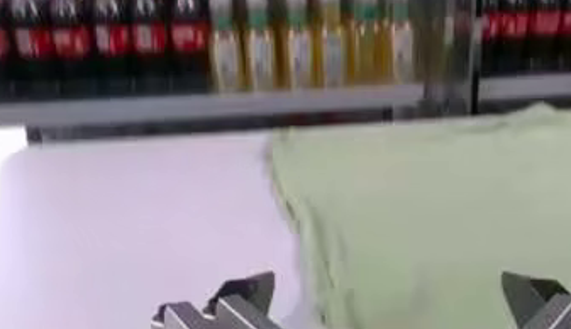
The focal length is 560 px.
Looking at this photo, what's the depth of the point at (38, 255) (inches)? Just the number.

14.2

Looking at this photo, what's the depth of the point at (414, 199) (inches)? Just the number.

15.9

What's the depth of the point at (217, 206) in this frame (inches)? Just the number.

16.0

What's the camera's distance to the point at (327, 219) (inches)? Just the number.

15.1

